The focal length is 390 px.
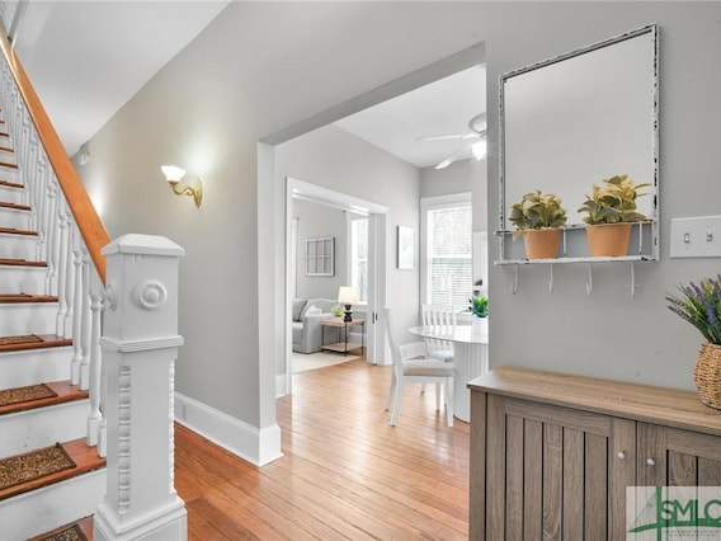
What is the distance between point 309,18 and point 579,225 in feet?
6.52

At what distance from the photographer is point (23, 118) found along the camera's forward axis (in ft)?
7.94

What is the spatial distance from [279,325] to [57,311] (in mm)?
2413

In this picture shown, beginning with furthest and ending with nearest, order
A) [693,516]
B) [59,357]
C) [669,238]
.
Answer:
[59,357]
[669,238]
[693,516]

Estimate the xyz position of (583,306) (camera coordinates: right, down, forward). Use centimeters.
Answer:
(78, 13, 139)

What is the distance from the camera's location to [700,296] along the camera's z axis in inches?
40.4

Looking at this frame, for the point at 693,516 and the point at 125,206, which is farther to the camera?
the point at 125,206

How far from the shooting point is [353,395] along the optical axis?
4.07 meters

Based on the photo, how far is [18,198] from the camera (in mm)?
2521

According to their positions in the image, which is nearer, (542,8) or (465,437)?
(542,8)

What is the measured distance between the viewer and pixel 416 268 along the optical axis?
6120 mm

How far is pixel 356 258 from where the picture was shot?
7270mm

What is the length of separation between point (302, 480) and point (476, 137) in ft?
10.2

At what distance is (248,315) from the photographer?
2.76 metres

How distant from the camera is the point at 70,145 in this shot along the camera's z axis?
5754mm

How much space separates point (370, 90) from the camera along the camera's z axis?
80.1 inches

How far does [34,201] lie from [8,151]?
857 mm

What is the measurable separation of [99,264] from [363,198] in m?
4.04

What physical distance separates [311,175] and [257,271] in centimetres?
208

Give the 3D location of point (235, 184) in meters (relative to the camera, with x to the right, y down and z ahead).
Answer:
(-0.93, -0.63, 2.85)

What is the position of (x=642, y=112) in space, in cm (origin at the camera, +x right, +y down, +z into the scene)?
(91, -51, 128)

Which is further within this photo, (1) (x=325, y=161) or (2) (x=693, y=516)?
(1) (x=325, y=161)

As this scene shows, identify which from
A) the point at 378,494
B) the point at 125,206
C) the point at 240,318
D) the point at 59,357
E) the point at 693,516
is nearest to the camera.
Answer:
the point at 693,516
